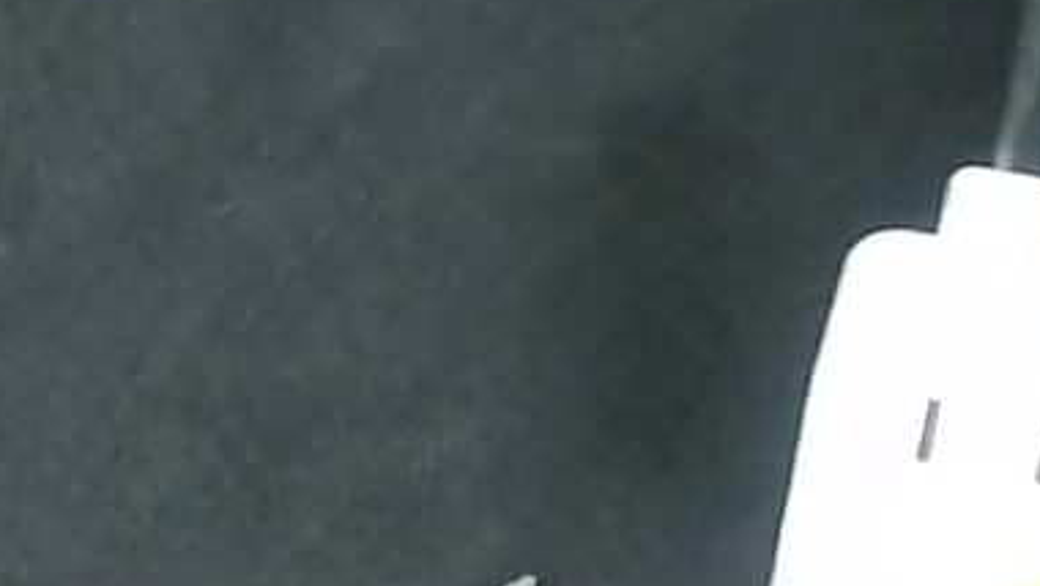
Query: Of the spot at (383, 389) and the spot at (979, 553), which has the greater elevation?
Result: spot at (979, 553)
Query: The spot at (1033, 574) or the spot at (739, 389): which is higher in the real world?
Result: spot at (1033, 574)
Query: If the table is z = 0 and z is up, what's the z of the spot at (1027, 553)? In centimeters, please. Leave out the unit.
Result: 2.3
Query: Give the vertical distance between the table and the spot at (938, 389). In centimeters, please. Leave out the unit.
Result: 2.2
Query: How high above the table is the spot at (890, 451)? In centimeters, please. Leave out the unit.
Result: 2.3
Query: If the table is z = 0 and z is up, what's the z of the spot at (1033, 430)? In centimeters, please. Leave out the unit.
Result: 2.1
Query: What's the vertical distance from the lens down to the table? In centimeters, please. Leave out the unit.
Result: 14.0
